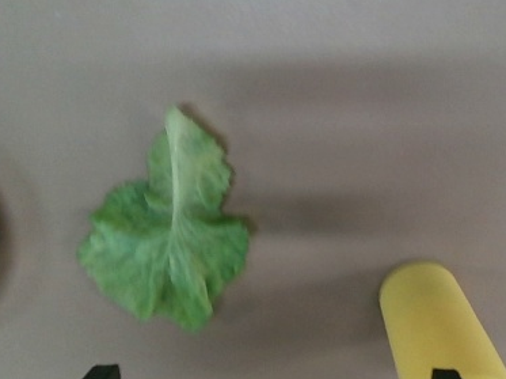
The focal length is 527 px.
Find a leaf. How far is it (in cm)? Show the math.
Location: (167, 244)
Endpoints: (119, 184), (240, 274)
Size in the image = √((240 − 119)² + (274 − 184)²) = 151 px
True size ≈ 11.2 cm
Distance from the camera = focal length × true size / size in the image = 527 × 11.2 / 151 = 39.1 cm
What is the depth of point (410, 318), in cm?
35.2
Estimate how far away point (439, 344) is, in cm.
31.5
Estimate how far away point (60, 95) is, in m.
0.37
